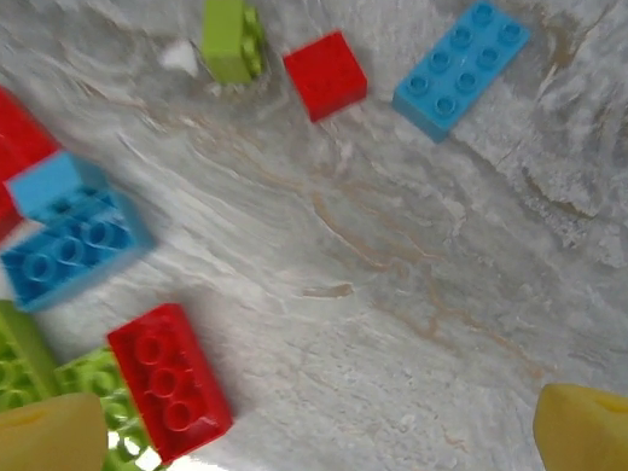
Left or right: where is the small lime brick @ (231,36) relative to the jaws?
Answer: For the small lime brick @ (231,36), it's left.
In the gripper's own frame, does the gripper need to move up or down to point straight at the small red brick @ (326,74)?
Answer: For pointing at the small red brick @ (326,74), the required vertical shift in the gripper's own frame is up.
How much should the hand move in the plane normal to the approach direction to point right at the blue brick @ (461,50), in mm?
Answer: The in-plane displacement from the gripper axis to the blue brick @ (461,50) amounts to 70 millimeters right and 56 millimeters up.
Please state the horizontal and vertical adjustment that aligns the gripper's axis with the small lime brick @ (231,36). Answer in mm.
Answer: It's 39 millimeters left and 61 millimeters up in the gripper's frame.
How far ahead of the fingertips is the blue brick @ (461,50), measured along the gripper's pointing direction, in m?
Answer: 0.170 meters along the approach axis.
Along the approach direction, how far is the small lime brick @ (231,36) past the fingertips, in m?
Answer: Estimated 0.169 meters.
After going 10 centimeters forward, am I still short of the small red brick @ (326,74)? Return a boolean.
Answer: True
